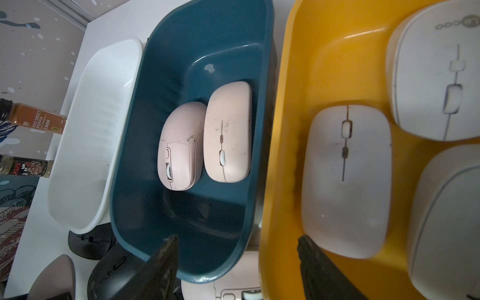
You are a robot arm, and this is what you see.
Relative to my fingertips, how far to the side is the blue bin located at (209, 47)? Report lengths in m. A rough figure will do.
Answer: 0.04 m left
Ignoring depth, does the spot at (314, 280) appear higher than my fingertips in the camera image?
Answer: no
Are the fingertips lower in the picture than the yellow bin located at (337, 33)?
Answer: yes
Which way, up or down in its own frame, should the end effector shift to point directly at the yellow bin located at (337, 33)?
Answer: up
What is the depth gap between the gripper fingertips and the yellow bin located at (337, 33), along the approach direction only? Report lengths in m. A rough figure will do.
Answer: 0.13 m
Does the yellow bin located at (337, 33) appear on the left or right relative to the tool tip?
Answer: right
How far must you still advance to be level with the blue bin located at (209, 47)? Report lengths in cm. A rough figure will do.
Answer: 20 cm
